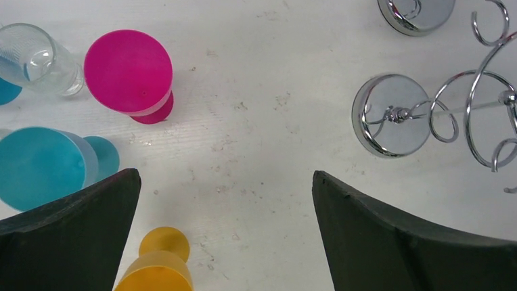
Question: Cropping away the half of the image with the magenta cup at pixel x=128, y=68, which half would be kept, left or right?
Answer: Right.

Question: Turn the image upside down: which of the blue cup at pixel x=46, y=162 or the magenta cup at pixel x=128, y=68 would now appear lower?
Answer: The magenta cup.

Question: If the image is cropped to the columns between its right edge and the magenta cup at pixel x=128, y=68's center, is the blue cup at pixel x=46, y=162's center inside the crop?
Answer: No.

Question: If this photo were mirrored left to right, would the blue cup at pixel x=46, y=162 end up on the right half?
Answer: Yes.

